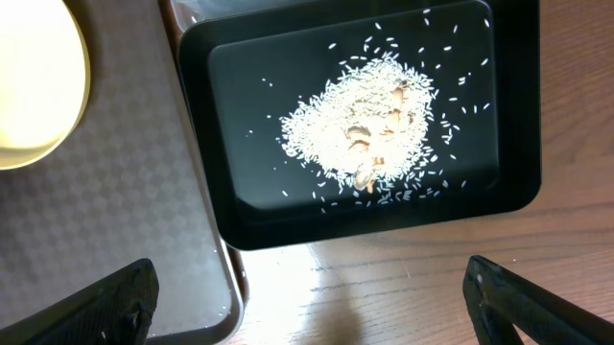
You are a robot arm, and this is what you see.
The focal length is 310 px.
(1) Figure out whether the black tray at (267,44) lies left or right of the hand.
Solution: I'm going with left.
(2) For a straight-on approach to the pale yellow plate at (43,49), what lateral and vertical repositioning does the gripper need first? No need to be exact.
Solution: Approximately 23 centimeters to the left and 6 centimeters up.
(3) Give the along-axis distance from the fingertip plane to the black tray at (267,44). No need to be exact.
Solution: That'd be 22 centimeters.
(4) Forward gap along the gripper's pointing direction between gripper tips and the pale yellow plate at (43,49)? No need to be exact.
Solution: Around 22 centimeters to go.
